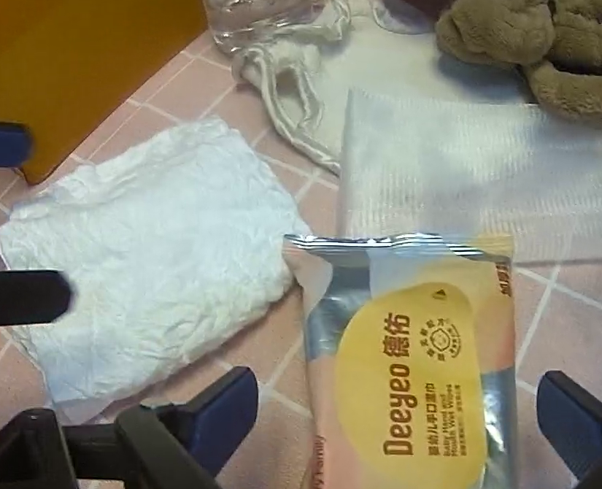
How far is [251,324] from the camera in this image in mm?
215

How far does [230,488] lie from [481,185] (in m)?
0.17

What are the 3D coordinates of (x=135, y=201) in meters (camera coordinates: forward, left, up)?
(0.218, 0.068, 0.018)

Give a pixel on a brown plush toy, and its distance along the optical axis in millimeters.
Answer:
(554, 41), 232 millimeters

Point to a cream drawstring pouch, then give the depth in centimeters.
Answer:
[299,78], 26.7 centimeters

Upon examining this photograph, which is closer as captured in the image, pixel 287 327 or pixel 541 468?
pixel 541 468

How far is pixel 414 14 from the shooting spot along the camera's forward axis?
0.985 feet

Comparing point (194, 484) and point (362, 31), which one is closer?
point (194, 484)

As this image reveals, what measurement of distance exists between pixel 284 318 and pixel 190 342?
0.129 ft

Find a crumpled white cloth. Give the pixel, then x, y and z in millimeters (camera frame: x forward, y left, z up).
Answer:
(153, 253), at (207, 57, -3)

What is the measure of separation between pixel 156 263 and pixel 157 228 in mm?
15

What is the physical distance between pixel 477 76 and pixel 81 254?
213mm

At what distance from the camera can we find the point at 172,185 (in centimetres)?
22.3

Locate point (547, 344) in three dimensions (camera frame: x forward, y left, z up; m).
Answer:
(0.194, -0.094, -0.039)

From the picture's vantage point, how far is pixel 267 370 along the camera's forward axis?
0.20 m

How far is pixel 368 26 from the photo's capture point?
299 millimetres

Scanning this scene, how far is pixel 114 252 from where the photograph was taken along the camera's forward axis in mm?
206

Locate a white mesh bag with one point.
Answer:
(496, 180)

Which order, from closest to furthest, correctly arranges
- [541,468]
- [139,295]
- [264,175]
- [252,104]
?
[541,468] → [139,295] → [264,175] → [252,104]

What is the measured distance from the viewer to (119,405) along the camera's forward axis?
0.20 meters

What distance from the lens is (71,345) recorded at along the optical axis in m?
0.19
